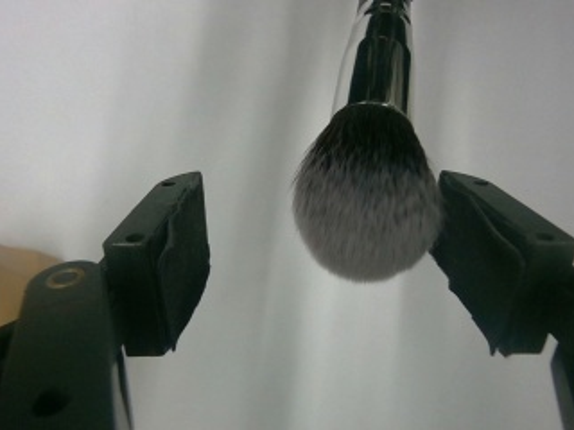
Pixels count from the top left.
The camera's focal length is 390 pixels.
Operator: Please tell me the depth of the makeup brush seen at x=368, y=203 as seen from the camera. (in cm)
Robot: 9.3 centimetres
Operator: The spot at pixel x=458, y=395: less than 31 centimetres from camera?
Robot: yes
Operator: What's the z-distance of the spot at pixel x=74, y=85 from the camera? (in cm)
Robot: 22.0 centimetres
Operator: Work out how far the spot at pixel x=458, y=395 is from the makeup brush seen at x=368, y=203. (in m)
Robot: 0.148 metres
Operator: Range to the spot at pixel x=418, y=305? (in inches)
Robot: 7.8 inches
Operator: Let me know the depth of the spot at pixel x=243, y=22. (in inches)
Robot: 8.8 inches
